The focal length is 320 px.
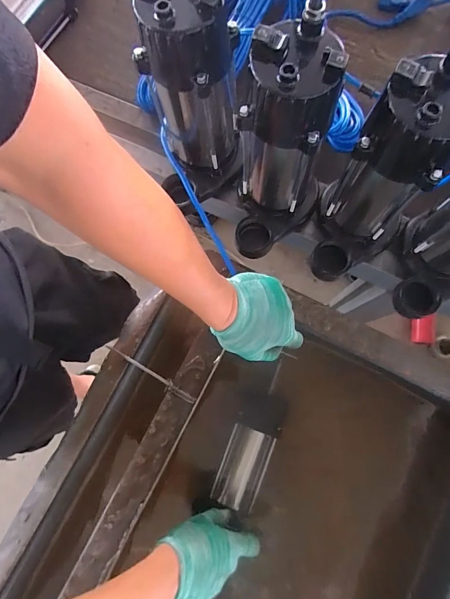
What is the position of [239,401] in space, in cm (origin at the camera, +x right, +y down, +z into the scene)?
(3.0, 19.9, 61.6)

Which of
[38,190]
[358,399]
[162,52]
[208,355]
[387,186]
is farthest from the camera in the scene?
[358,399]

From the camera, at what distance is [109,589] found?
0.33m

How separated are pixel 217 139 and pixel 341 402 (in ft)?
1.60

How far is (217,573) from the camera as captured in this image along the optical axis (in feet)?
1.32

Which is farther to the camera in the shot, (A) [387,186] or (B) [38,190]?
(A) [387,186]

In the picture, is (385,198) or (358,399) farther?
(358,399)

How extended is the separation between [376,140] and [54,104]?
10.57 inches

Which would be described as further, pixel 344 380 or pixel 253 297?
pixel 344 380

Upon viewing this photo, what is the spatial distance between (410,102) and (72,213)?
0.943ft

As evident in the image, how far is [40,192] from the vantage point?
217 millimetres

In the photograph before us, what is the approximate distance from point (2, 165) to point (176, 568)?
435 millimetres

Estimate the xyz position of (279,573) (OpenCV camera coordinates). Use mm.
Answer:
(97, 484, 552)

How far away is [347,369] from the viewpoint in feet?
1.88

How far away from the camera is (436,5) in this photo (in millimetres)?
536

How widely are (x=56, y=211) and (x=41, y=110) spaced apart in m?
0.07

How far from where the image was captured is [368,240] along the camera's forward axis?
443 mm

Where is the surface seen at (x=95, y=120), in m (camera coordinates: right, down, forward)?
(-0.077, -0.107, 0.201)

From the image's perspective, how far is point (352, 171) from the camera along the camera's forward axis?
1.281ft

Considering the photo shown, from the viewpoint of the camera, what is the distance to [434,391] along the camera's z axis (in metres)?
0.45

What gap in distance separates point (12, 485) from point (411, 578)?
1384 millimetres

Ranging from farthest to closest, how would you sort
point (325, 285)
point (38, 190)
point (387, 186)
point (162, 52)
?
point (325, 285) > point (387, 186) > point (162, 52) > point (38, 190)

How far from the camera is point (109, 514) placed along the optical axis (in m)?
0.44
